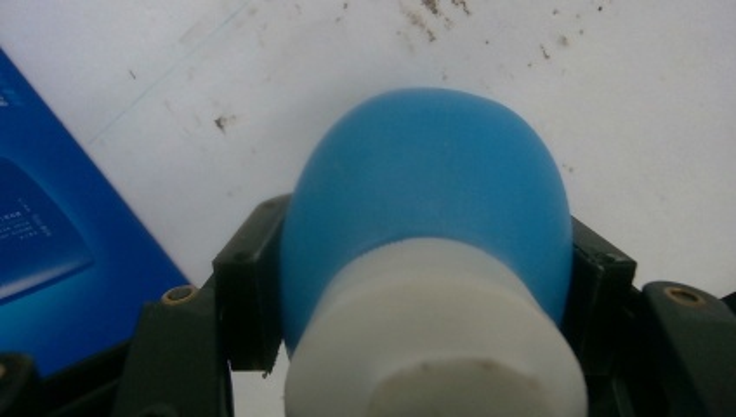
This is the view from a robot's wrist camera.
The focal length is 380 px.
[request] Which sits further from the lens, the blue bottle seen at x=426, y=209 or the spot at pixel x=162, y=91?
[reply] The spot at pixel x=162, y=91
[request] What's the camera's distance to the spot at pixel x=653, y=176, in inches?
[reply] Roughly 8.3 inches
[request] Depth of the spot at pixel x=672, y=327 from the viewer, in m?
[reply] Roughly 0.064 metres
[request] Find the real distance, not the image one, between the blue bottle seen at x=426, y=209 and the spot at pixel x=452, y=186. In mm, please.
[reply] Roughly 8 millimetres
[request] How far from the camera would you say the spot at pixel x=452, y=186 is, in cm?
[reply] Roughly 7.7 centimetres
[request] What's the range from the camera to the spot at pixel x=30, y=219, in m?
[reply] Roughly 0.181 metres
